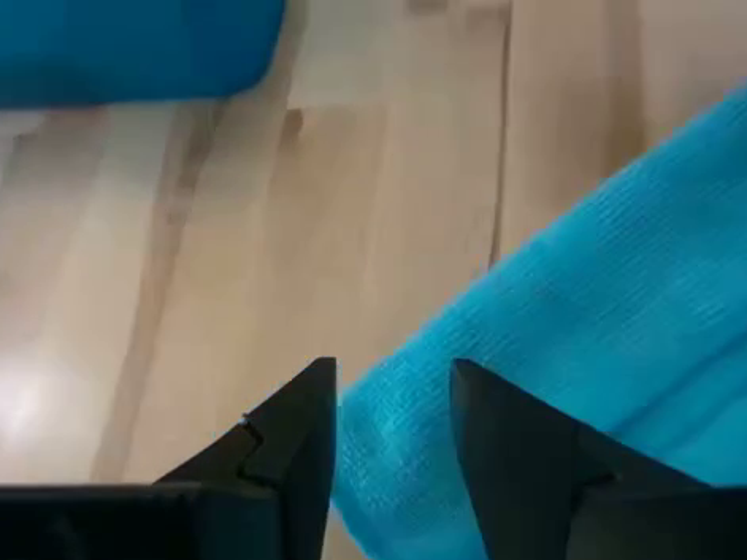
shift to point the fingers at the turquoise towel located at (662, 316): 69 mm right; 6 mm up
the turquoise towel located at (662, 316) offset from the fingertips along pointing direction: 22 mm
